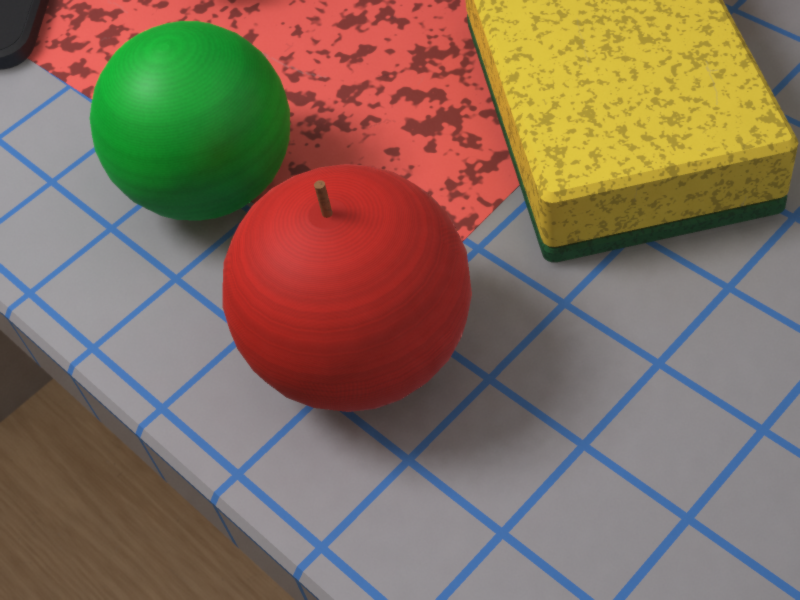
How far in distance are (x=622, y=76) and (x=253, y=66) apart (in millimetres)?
103

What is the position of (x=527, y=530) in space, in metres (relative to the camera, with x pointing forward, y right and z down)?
(0.286, 0.031, 0.055)

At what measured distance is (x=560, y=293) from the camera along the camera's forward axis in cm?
32.6

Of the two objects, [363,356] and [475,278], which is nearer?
[363,356]

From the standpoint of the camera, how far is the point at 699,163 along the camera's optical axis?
31.1 centimetres

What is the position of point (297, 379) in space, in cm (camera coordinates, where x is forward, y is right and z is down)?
(28.0, -2.4, 1.9)

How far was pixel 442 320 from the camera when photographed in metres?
0.281

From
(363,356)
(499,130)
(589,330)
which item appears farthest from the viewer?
(499,130)

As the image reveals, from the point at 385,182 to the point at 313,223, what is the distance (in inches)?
0.88

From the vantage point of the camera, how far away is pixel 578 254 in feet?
1.083

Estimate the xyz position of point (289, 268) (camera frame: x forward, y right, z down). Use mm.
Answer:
(273, -25, -7)

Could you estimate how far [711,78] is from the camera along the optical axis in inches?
12.90

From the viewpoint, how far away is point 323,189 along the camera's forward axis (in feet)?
0.881

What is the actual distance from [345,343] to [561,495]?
0.067 metres

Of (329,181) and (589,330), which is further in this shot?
(589,330)

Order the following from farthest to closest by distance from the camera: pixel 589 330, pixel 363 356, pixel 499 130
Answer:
1. pixel 499 130
2. pixel 589 330
3. pixel 363 356

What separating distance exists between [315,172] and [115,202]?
0.102 m

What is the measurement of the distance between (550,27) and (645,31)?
2.7 centimetres

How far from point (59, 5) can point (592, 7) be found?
0.646 ft

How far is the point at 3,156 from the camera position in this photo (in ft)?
1.268

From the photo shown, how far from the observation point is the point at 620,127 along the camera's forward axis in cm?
32.1

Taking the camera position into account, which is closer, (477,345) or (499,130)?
(477,345)

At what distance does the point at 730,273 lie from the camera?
323 millimetres
